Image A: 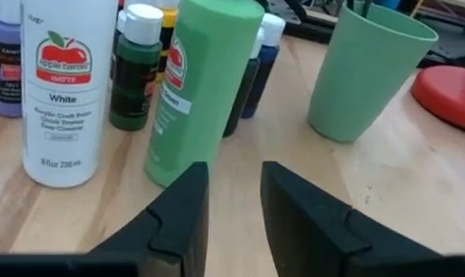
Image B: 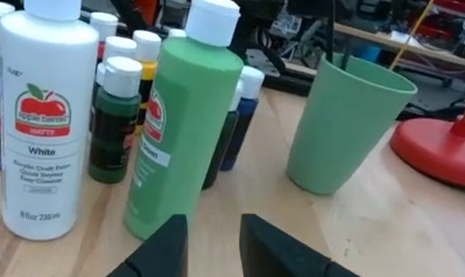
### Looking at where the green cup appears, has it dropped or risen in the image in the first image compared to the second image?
risen

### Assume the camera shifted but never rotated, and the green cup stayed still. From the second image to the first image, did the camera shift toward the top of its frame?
no

